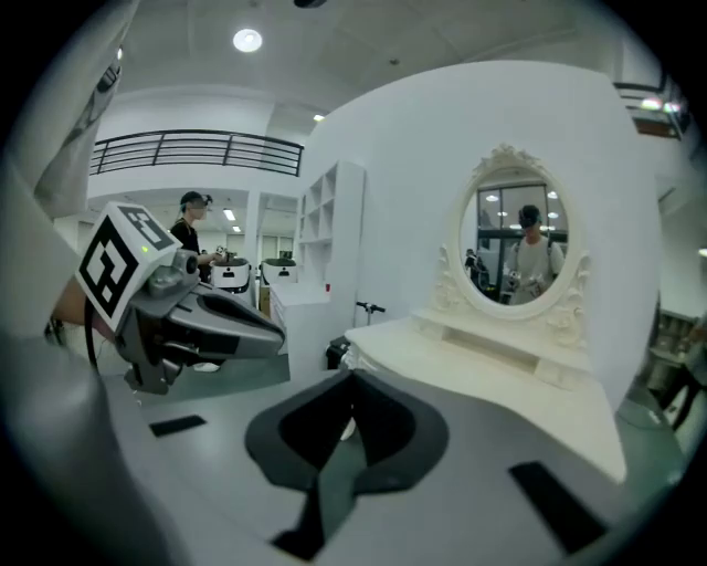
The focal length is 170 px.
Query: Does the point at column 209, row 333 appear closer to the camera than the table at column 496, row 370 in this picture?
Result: Yes
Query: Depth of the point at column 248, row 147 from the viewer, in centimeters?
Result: Approximately 209.6cm.
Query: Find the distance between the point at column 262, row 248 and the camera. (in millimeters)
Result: Close to 4793mm.
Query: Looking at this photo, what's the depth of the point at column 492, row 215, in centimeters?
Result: The point at column 492, row 215 sits about 55.3cm away.
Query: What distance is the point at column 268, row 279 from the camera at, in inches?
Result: About 87.6in from the camera.
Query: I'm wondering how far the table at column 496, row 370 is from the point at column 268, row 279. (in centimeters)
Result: Around 251.1cm, point to point.
